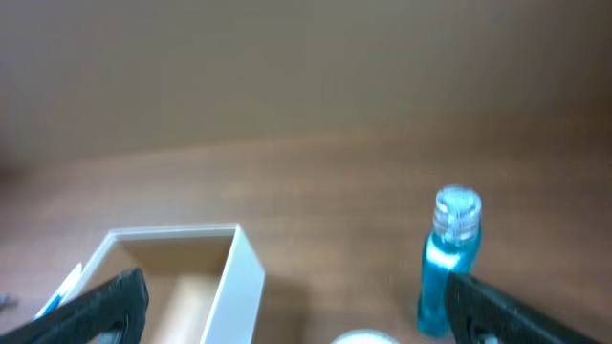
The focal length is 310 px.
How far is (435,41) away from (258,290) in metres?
0.475

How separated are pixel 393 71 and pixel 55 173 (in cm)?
84.6

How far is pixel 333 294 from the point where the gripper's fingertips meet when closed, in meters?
0.309

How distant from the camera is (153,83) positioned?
628 mm

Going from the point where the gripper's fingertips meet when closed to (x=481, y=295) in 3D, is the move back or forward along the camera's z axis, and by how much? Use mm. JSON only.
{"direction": "back", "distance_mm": 17}

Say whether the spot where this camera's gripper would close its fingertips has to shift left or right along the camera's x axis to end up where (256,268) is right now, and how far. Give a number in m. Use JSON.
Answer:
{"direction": "left", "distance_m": 0.058}

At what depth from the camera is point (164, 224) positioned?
546 millimetres

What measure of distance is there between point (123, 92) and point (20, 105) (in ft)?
0.915

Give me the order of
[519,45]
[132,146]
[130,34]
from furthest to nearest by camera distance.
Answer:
[132,146]
[130,34]
[519,45]

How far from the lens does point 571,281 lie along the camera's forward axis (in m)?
0.331

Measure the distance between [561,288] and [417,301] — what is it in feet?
0.492

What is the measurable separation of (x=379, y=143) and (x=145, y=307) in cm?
53.5

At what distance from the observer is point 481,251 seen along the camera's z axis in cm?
37.9

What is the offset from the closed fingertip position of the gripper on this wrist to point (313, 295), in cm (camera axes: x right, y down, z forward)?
(1.3, 12.0, 28.8)

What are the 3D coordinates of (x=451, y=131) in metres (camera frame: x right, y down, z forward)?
(0.272, -0.073, 0.565)

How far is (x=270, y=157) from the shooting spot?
24.81 inches

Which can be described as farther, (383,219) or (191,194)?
(191,194)

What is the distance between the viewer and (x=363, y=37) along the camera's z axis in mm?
522

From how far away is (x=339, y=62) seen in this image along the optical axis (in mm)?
555

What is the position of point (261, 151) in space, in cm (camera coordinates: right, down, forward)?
(-8.7, -4.1, 65.3)

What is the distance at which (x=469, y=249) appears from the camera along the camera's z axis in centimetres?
24.1

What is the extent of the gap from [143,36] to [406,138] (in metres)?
0.520

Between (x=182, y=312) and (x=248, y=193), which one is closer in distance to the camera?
(x=182, y=312)

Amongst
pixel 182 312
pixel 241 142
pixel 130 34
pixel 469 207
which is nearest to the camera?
pixel 469 207

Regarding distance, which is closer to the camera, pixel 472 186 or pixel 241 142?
pixel 472 186

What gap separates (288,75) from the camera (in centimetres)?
58.5

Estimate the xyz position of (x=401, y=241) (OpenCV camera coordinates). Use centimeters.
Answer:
(13.1, 9.4, 41.5)
